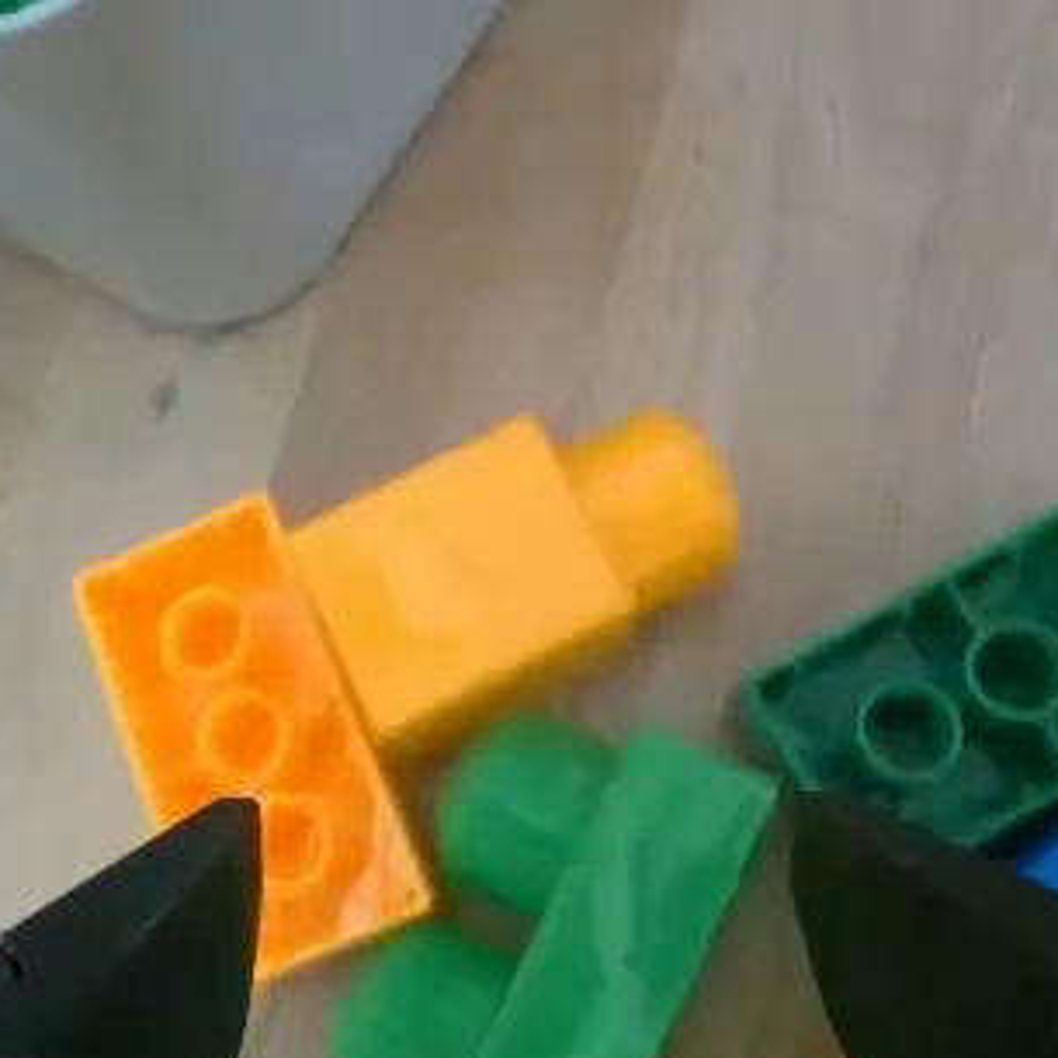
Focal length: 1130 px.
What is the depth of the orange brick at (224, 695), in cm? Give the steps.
Real size: about 6.6 cm
Endpoints: (157, 538), (335, 952)
Size in the image = sqrt((335 - 157)^2 + (952 - 538)^2) = 451 px
Distance from the camera = focal length * real size / size in the image = 1130 * 6.6 / 451 = 16.5 cm
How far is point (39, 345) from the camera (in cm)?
20.4
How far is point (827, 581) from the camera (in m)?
0.173
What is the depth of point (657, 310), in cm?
18.7
